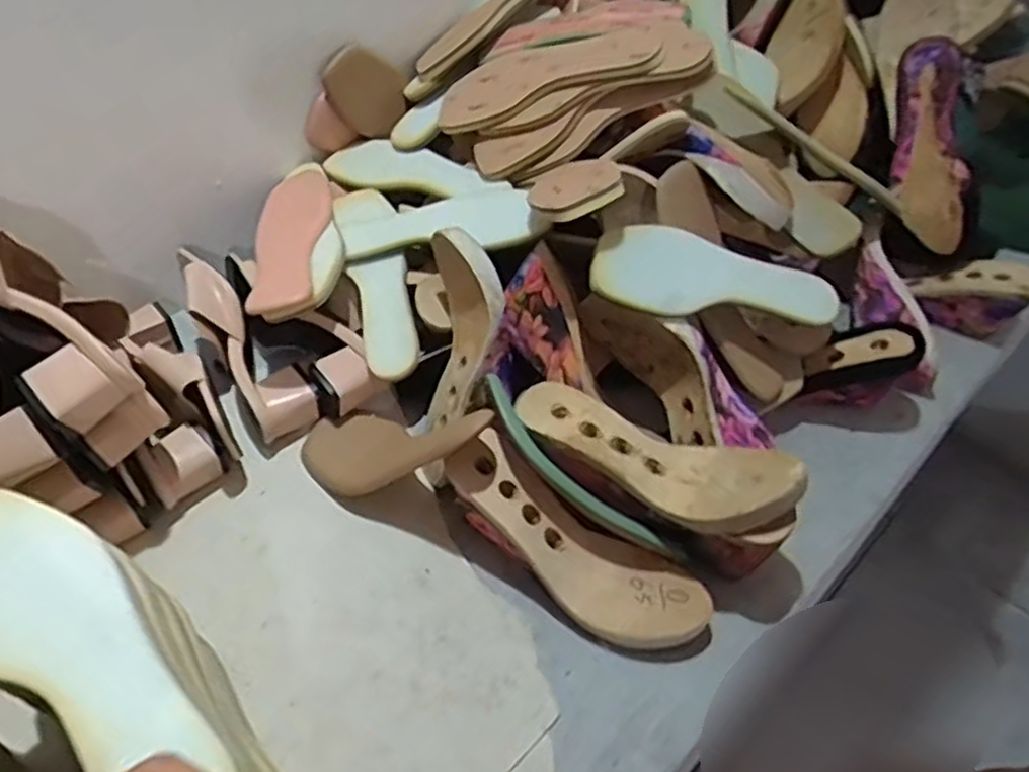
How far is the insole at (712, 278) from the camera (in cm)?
67.9
